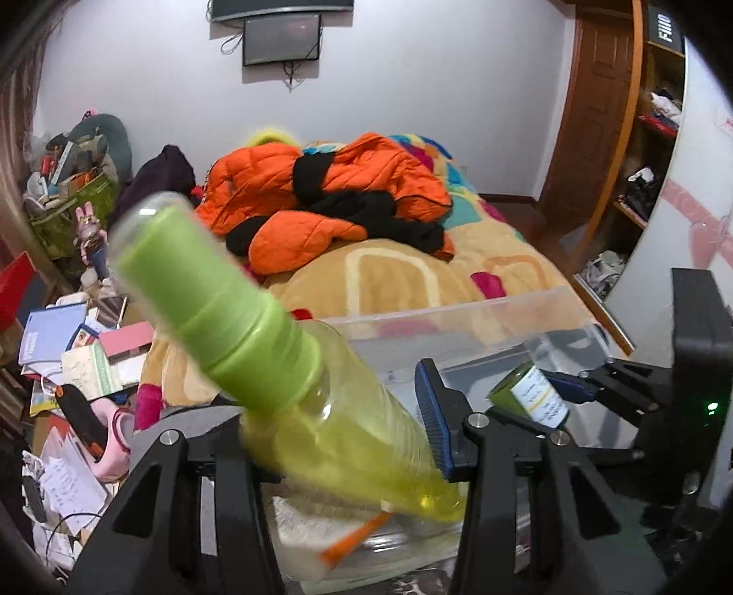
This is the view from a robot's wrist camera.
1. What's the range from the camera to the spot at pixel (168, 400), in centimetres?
36.9 cm
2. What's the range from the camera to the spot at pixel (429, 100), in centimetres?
142.3 cm
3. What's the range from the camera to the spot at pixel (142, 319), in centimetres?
56.5 cm
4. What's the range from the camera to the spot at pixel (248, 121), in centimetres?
124.4 cm
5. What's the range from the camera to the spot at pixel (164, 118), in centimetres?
102.1 cm
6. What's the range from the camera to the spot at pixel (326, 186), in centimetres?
57.4 cm
